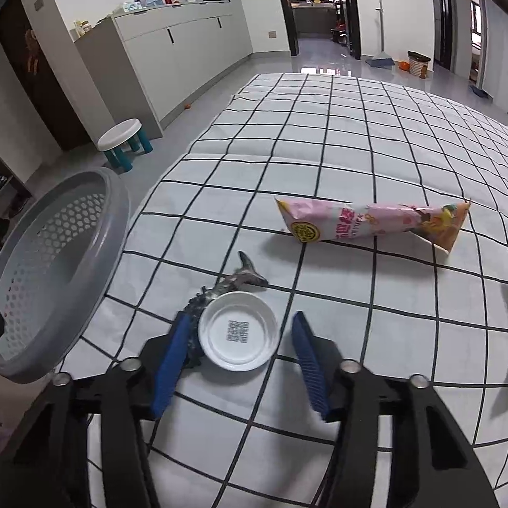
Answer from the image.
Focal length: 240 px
Hey, can you tell me if the white lid is wider than 8 cm? Return a boolean. false
In the photo, compared with the white lid, is the pink snack wrapper down or up? up
